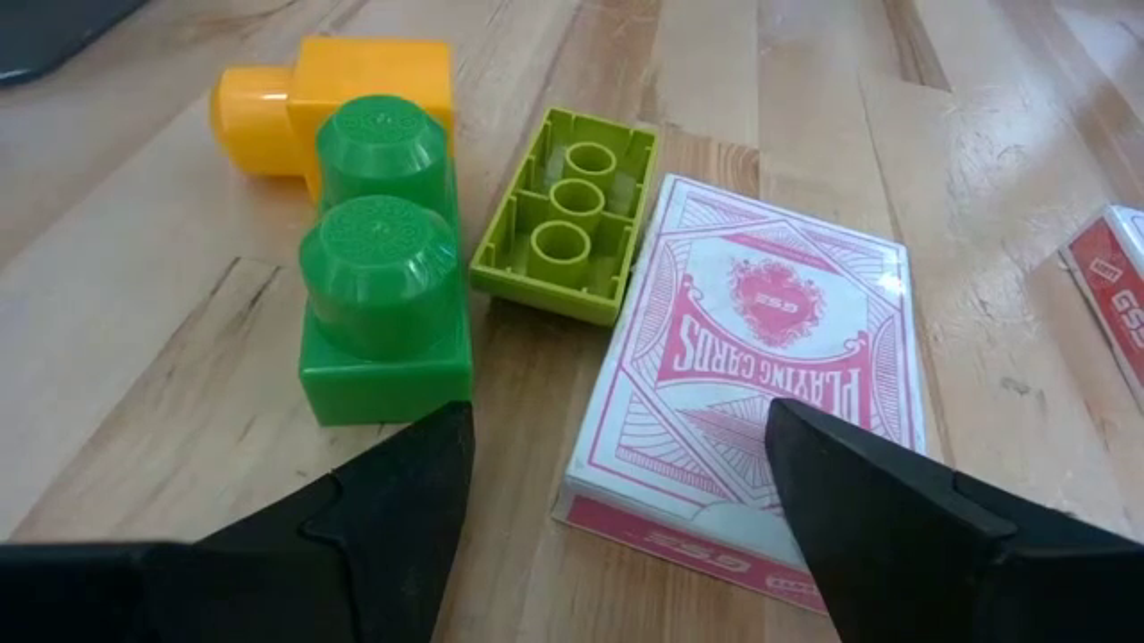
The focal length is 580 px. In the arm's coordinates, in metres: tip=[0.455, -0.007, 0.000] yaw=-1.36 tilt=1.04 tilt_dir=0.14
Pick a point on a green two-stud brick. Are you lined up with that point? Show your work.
Green two-stud brick: pixel (381, 268)
Where the gripper would land if lowered straight down: (629, 427)
Offset right in the image: about -0.044 m
Offset up in the image: about 0.013 m
Image right, in the arm's axes = (cos(yaw), sin(yaw)) = (cos(-1.36), sin(-1.36)) = (0.209, -0.978)
Image up, in the arm's axes = (-sin(yaw), cos(yaw)) = (0.978, 0.209)
Move = offset right * image right + offset up * image up = -0.044 * (0.209, -0.978) + 0.013 * (0.978, 0.209) = (0.004, 0.046) m
Target = tip + move = (0.455, -0.007) + (0.004, 0.046) = (0.459, 0.039) m
Length of the move = sqrt(0.004^2 + 0.046^2) = 0.046 m
Lined up (within 0.02 m)? 0.046 >= 0.02, so no
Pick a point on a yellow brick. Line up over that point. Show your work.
Yellow brick: pixel (379, 68)
Where the gripper would land if lowered straight down: (629, 427)
Offset right in the image: about -0.059 m
Offset up in the image: about 0.075 m
Image right, in the arm's axes = (cos(yaw), sin(yaw)) = (cos(-1.36), sin(-1.36)) = (0.209, -0.978)
Image up, in the arm's axes = (-sin(yaw), cos(yaw)) = (0.978, 0.209)
Move = offset right * image right + offset up * image up = -0.059 * (0.209, -0.978) + 0.075 * (0.978, 0.209) = (0.061, 0.073) m
Target = tip + move = (0.455, -0.007) + (0.061, 0.073) = (0.516, 0.066) m
Length of the move = sqrt(0.061^2 + 0.073^2) = 0.095 m
Lined up already (within 0.02 m)? 0.095 >= 0.02, so no
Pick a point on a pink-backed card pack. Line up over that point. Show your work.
Pink-backed card pack: pixel (760, 386)
Where the gripper would land if lowered straight down: (629, 427)
Offset right in the image: about 0.025 m
Offset up in the image: about 0.007 m
Image right, in the arm's axes = (cos(yaw), sin(yaw)) = (cos(-1.36), sin(-1.36)) = (0.209, -0.978)
Image up, in the arm's axes = (-sin(yaw), cos(yaw)) = (0.978, 0.209)
Move = offset right * image right + offset up * image up = 0.025 * (0.209, -0.978) + 0.007 * (0.978, 0.209) = (0.012, -0.023) m
Target = tip + move = (0.455, -0.007) + (0.012, -0.023) = (0.467, -0.030) m
Length of the move = sqrt(0.012^2 + (-0.023)^2) = 0.026 m
Lined up already (within 0.02 m)? 0.026 >= 0.02, so no
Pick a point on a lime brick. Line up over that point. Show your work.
Lime brick: pixel (567, 211)
Where the gripper would land if lowered straight down: (629, 427)
Offset right in the image: about -0.014 m
Offset up in the image: about 0.046 m
Image right, in the arm's axes = (cos(yaw), sin(yaw)) = (cos(-1.36), sin(-1.36)) = (0.209, -0.978)
Image up, in the arm's axes = (-sin(yaw), cos(yaw)) = (0.978, 0.209)
Move = offset right * image right + offset up * image up = -0.014 * (0.209, -0.978) + 0.046 * (0.978, 0.209) = (0.042, 0.023) m
Target = tip + move = (0.455, -0.007) + (0.042, 0.023) = (0.497, 0.016) m
Length of the move = sqrt(0.042^2 + 0.023^2) = 0.048 m
Lined up already (within 0.02 m)? 0.048 >= 0.02, so no
